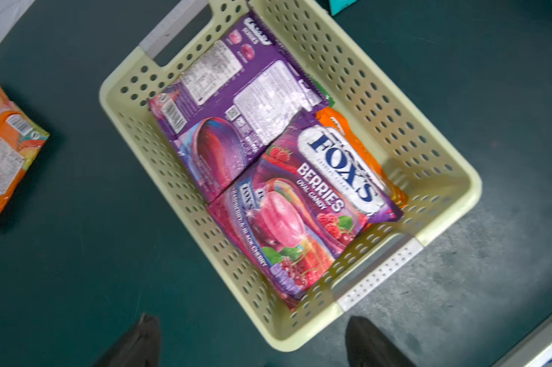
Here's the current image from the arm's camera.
To wedge a folded napkin into the gap between the purple packet at (x=239, y=101) and the buried orange packet at (x=358, y=144), which side of the buried orange packet at (x=358, y=144) should it go against, from the camera's view: left or right? left
If a right-to-left scan line sweeps across the photo, does it pass the gripper after or before the buried orange packet at (x=358, y=144)? after
